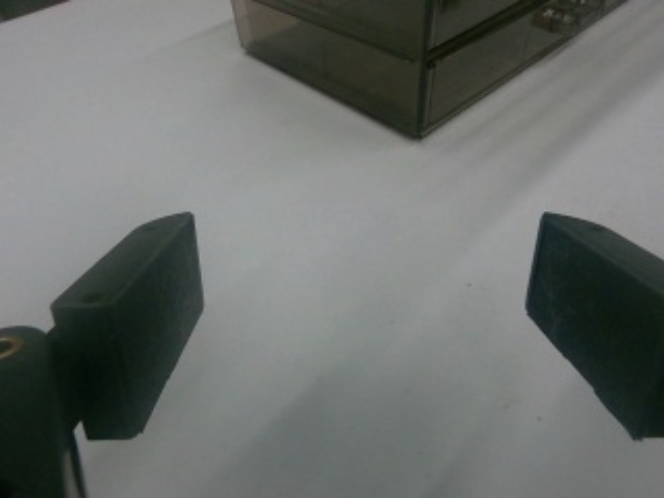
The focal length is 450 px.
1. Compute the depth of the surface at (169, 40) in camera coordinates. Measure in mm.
About 284 millimeters.
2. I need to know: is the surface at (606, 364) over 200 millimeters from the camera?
No.
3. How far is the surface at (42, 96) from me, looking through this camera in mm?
About 244 millimeters.
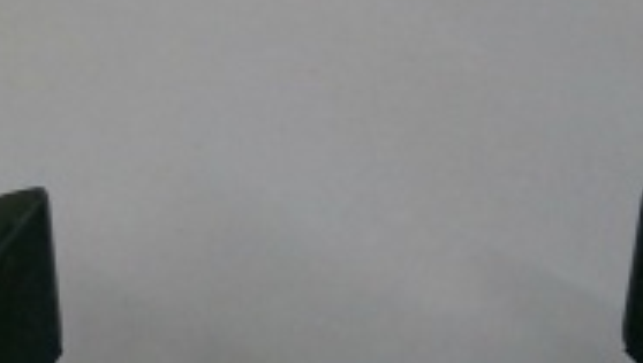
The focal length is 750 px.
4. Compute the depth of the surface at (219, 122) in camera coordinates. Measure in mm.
About 162 millimeters.
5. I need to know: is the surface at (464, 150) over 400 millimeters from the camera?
No.
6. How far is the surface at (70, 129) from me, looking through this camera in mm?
About 157 millimeters.
